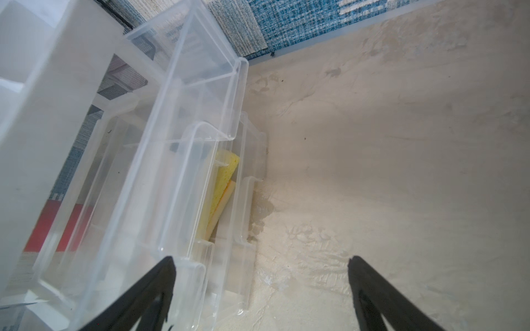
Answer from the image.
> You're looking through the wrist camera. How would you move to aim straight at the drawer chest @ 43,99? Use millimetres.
135mm to the left / 70mm up.
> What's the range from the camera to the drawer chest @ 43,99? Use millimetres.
113mm.
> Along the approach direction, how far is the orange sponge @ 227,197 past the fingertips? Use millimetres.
172mm.
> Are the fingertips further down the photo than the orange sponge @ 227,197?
Yes.
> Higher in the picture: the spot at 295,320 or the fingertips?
The fingertips.
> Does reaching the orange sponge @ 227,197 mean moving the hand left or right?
Left.
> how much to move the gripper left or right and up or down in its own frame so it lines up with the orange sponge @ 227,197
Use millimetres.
56mm to the left / 84mm down.
